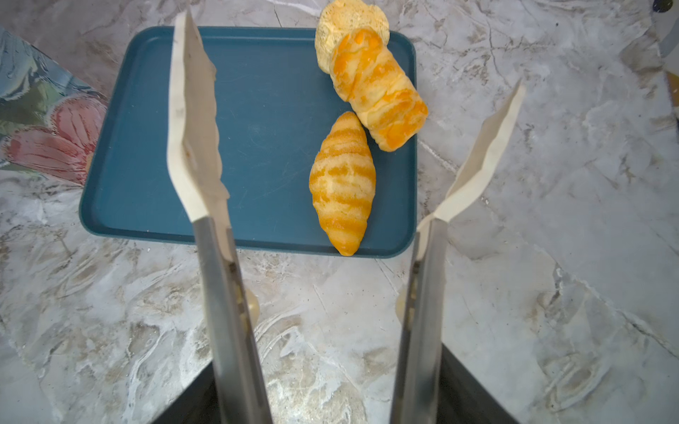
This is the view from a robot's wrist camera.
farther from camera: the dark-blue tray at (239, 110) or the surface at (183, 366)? The dark-blue tray at (239, 110).
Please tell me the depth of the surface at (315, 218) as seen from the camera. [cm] Its depth is about 26.5 centimetres.
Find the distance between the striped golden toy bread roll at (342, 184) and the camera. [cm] Estimated at 22.3 centimetres.
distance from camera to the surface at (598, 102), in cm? Roughly 28.5 centimetres from the viewpoint.
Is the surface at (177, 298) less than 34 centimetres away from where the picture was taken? yes
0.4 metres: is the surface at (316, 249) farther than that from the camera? no
